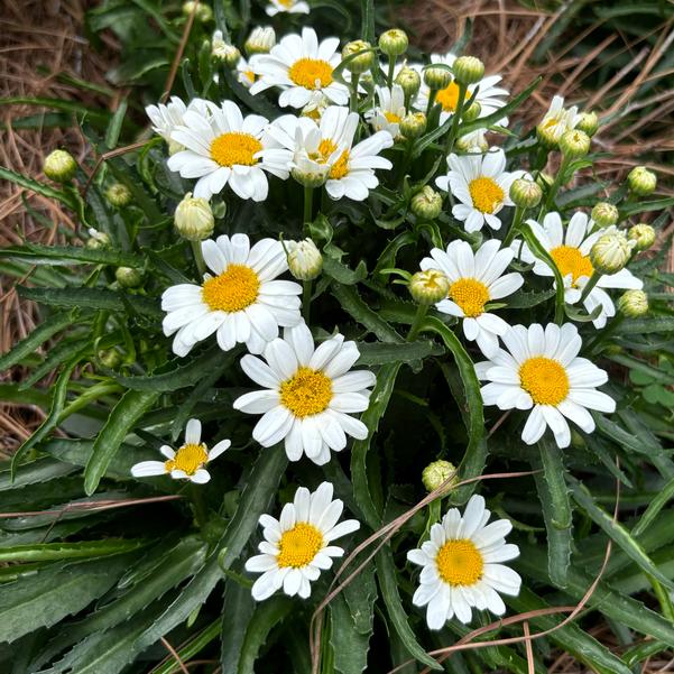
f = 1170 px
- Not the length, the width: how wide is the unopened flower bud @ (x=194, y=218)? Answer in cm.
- Approximately 1.6 cm.
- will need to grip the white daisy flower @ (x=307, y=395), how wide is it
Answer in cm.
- Approximately 5.4 cm.
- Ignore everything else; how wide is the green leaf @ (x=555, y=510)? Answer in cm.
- Approximately 1.2 cm.
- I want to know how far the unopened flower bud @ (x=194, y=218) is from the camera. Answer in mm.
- Approximately 482 mm.
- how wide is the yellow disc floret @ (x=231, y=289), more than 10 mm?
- Yes.
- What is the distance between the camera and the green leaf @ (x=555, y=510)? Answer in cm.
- Approximately 50.5 cm.
